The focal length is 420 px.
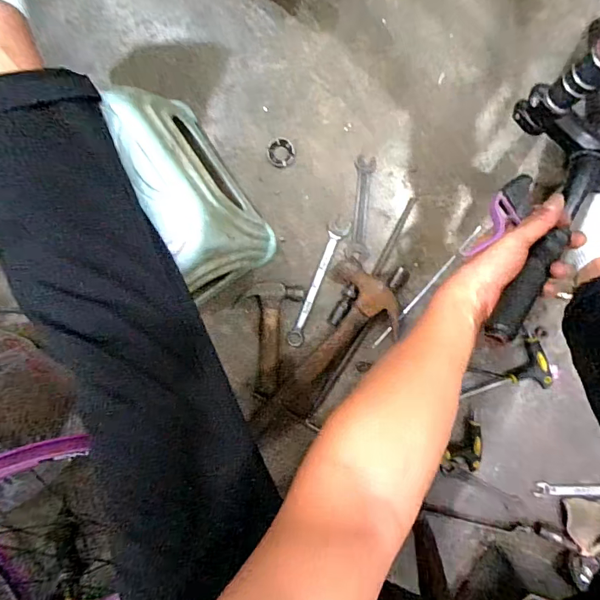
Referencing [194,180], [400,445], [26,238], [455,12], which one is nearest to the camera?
[400,445]

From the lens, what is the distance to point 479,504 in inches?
27.80

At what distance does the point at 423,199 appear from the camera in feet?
2.117

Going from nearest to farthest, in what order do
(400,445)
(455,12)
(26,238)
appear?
1. (400,445)
2. (26,238)
3. (455,12)

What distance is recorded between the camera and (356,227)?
0.648 meters

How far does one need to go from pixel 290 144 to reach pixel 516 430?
23.01 inches

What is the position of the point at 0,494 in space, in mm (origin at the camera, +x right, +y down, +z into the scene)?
(-352, 229, 494)

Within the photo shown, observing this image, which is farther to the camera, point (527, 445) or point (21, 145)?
point (527, 445)

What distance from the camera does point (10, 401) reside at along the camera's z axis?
1.709 feet

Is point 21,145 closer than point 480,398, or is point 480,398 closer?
point 21,145

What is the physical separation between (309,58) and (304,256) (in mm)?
295

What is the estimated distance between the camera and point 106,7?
625 millimetres

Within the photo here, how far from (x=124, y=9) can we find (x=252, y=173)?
303mm

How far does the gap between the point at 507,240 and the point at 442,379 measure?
0.170 meters

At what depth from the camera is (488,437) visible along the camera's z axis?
68.8 centimetres

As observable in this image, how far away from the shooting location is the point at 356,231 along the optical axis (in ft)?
2.129

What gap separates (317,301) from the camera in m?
0.664

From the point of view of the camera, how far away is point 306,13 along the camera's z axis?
24.31 inches

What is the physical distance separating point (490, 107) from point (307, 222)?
31.9cm

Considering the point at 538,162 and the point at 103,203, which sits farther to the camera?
the point at 538,162

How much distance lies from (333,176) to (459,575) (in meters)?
0.686

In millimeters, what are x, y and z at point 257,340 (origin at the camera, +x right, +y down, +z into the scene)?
(-68, 66, 675)

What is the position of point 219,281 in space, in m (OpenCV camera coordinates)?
(-0.116, -0.026, 0.601)
